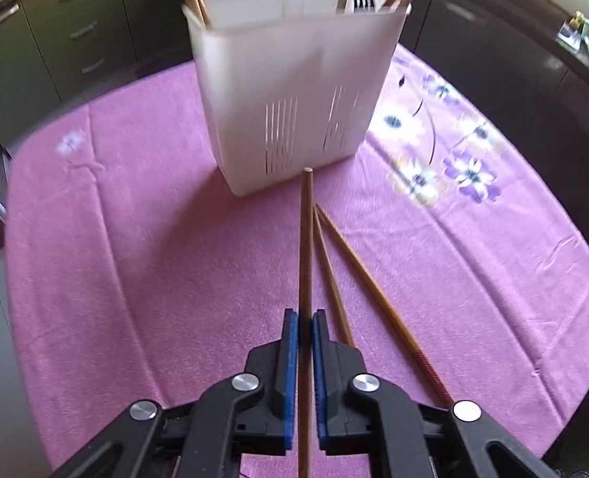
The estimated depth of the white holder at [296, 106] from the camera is 21.2 cm.
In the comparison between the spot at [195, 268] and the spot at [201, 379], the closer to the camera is the spot at [201, 379].
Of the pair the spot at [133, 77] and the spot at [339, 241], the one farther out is the spot at [133, 77].
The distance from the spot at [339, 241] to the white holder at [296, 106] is 11.3 cm.
